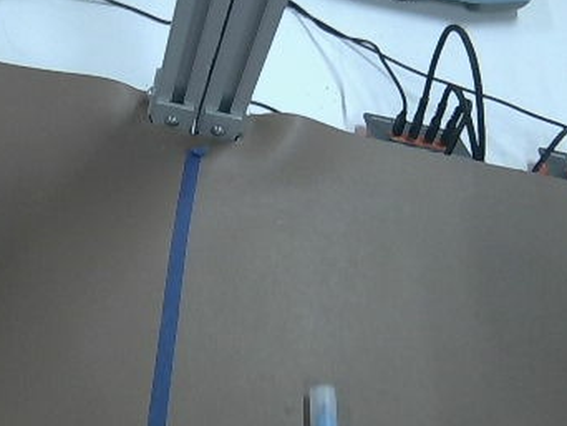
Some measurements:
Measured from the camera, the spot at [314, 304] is 49 cm away.
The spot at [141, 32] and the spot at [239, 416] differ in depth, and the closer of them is the spot at [239, 416].
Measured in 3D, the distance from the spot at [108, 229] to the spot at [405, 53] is 44 cm.
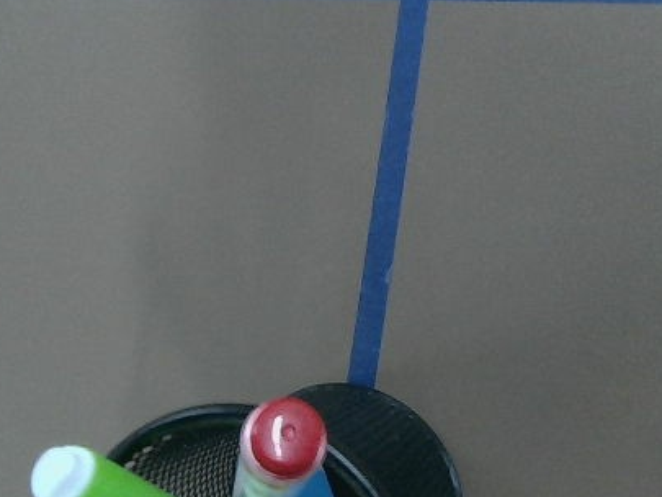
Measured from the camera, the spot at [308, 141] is 27 cm away.
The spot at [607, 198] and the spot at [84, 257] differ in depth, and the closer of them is the spot at [607, 198].
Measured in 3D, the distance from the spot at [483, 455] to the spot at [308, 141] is 12 cm.
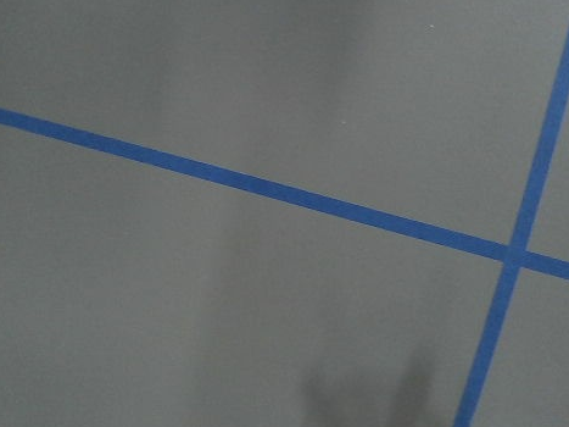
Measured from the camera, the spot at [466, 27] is 33 cm away.
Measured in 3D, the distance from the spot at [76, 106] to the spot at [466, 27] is 25 cm.
